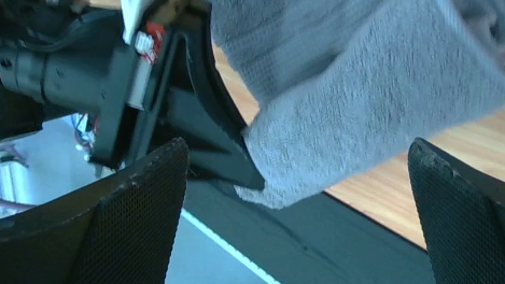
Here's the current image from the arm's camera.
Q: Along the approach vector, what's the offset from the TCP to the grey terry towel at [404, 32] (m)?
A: 0.065
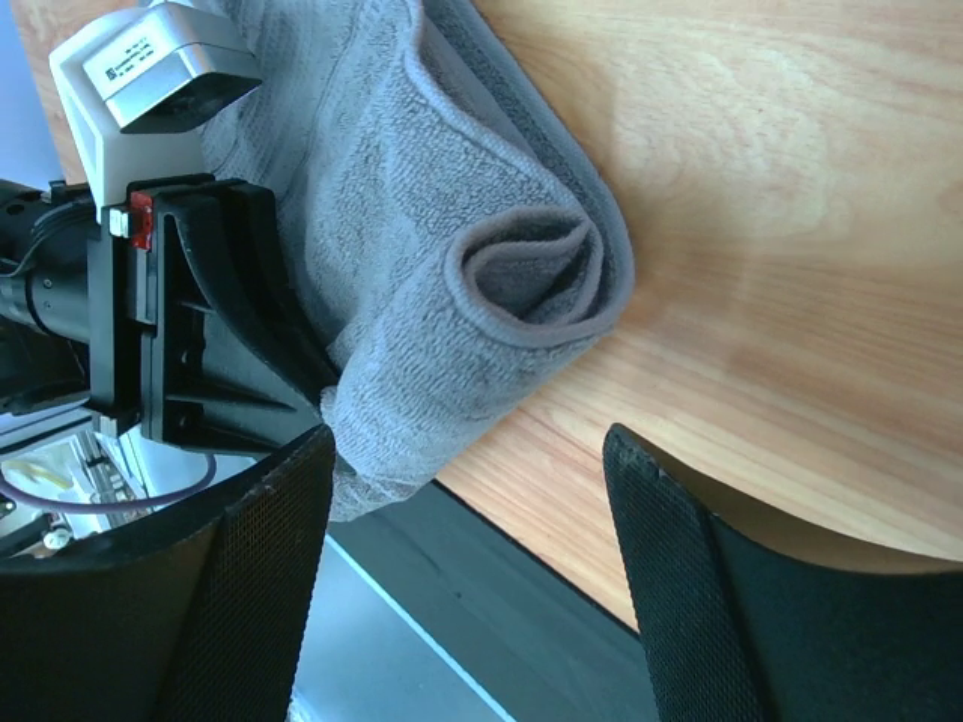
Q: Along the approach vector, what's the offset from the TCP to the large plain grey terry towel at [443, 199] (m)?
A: 0.068
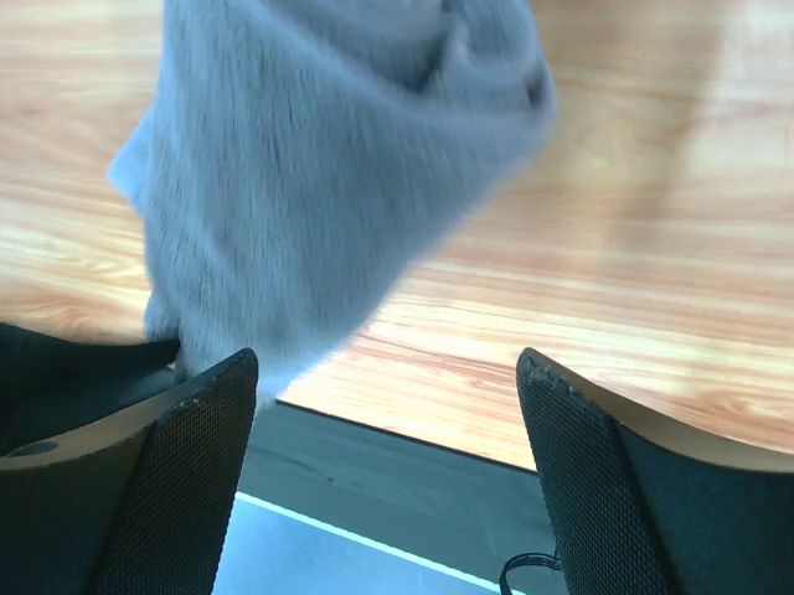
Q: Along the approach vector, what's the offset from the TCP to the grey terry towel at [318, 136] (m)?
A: 0.074
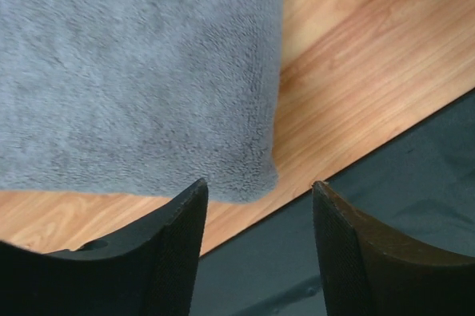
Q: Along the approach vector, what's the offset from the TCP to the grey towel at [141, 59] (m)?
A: 0.063
